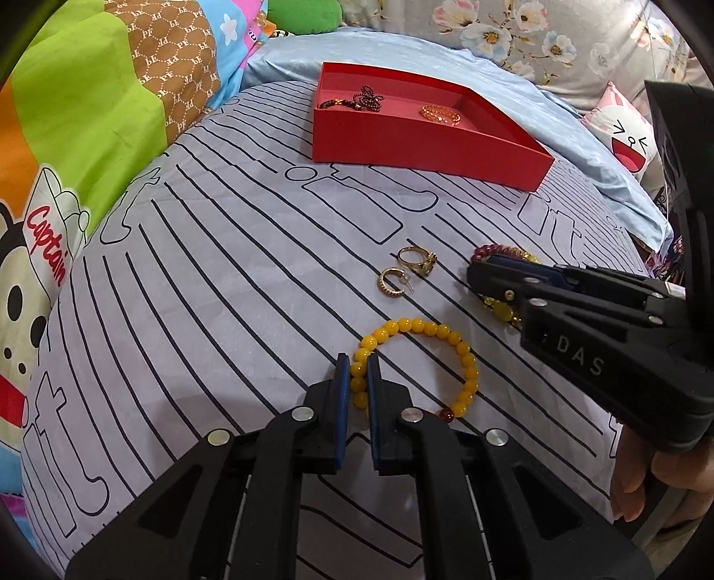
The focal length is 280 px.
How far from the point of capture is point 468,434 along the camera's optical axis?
72 mm

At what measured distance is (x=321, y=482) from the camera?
0.096m

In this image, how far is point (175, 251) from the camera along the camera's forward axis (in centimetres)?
14.6

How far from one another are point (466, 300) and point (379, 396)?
0.095 m

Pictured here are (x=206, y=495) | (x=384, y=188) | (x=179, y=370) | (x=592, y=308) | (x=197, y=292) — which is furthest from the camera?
(x=384, y=188)

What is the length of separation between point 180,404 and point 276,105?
0.343 m

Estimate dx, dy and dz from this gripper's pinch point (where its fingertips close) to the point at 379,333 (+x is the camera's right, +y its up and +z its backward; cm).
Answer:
(1.1, 1.4, -0.4)

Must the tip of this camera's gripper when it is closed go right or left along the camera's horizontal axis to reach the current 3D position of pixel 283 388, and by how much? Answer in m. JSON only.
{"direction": "left", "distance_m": 0.033}

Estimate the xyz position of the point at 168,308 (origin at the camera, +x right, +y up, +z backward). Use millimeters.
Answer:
(-104, -10, -127)

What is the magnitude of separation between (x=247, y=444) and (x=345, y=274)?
106mm

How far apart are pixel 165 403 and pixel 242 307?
0.066 m

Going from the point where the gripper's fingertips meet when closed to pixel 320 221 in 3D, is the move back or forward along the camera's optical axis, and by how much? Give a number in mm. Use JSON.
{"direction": "forward", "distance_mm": 43}

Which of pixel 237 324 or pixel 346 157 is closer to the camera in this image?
pixel 237 324

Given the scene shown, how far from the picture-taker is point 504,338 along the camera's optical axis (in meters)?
0.147

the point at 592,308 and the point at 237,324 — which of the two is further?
the point at 237,324

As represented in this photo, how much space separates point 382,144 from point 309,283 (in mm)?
134

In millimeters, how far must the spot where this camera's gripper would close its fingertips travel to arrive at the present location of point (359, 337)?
12

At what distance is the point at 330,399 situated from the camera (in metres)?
0.087

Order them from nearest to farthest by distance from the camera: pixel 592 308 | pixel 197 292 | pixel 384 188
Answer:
pixel 592 308
pixel 197 292
pixel 384 188

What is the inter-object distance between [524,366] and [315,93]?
0.413 meters

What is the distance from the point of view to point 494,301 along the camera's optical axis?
152mm

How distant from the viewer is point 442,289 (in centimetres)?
15.9

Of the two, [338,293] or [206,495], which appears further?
[338,293]

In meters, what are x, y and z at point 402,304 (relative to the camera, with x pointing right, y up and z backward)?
(0.025, -0.008, -0.150)

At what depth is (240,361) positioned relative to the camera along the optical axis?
12.0 cm

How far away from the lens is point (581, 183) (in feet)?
1.064

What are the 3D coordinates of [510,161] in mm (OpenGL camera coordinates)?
(146, 122, -211)
